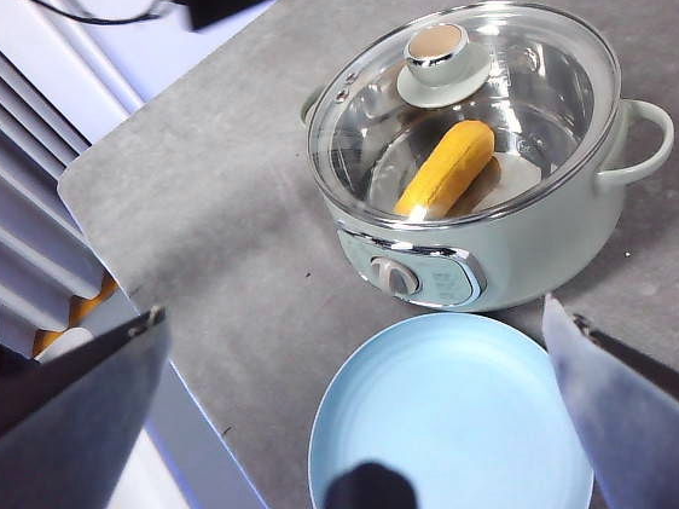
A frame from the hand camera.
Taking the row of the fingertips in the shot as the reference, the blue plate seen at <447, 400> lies below it.
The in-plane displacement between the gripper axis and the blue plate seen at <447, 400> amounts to 65 millimetres right and 208 millimetres down.
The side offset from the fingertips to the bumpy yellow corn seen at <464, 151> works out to 87 millimetres right.
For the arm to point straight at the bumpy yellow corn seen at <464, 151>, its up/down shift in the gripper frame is 43 millimetres down.
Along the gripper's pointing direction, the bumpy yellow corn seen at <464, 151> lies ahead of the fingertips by 334 millimetres.
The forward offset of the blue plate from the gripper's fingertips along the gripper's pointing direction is 221 millimetres.
